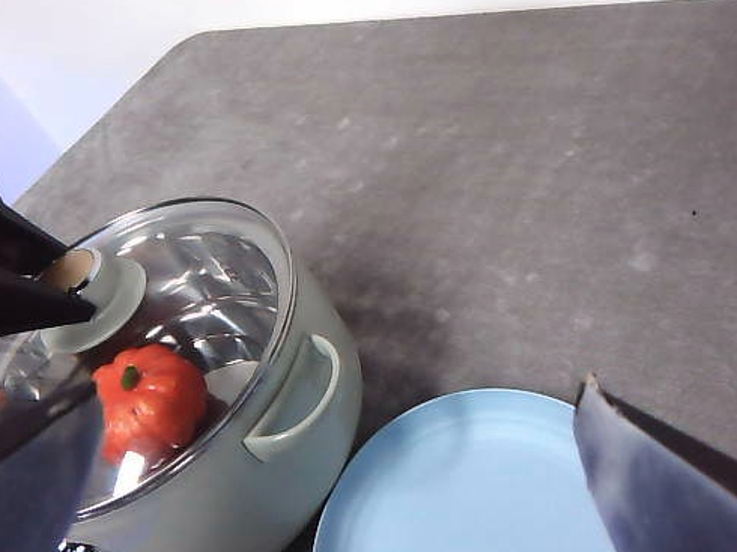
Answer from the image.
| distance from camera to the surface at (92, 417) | 11.5 centimeters. |
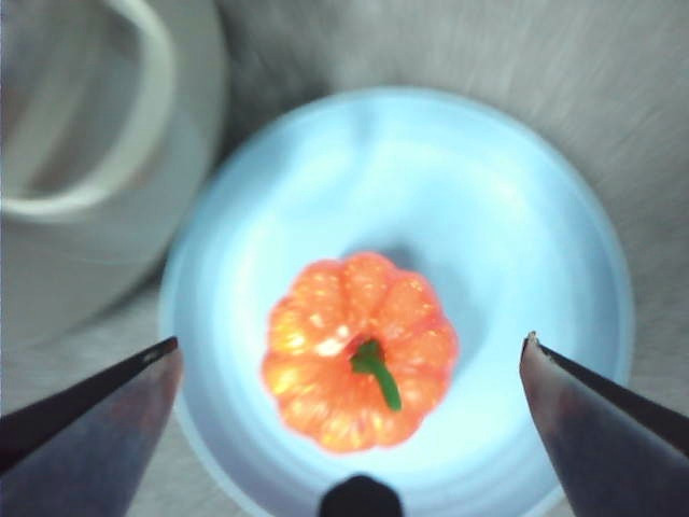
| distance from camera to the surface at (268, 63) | 25.2 centimeters. |
